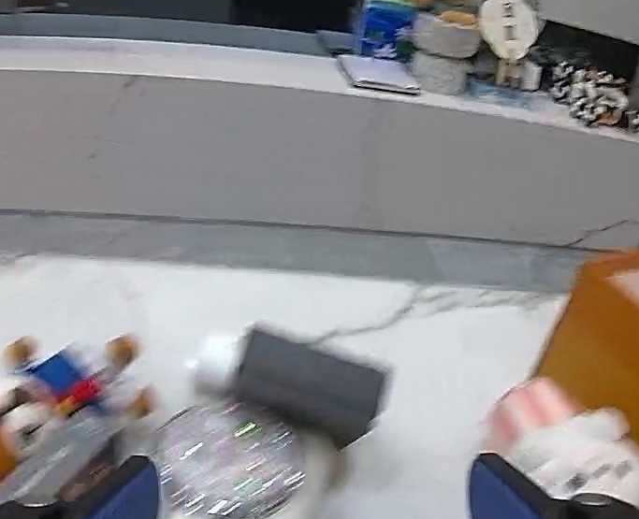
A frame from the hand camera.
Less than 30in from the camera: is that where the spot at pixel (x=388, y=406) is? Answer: yes
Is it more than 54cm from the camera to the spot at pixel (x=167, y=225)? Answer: yes
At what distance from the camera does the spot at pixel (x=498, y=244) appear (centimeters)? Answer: The camera is 150.9cm from the spot at pixel (x=498, y=244).
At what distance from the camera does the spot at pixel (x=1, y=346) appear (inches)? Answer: That's 14.5in.
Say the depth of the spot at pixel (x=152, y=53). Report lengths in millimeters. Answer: Maybe 1306mm.
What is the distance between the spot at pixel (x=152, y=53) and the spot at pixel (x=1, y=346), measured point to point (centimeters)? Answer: About 105.2cm.
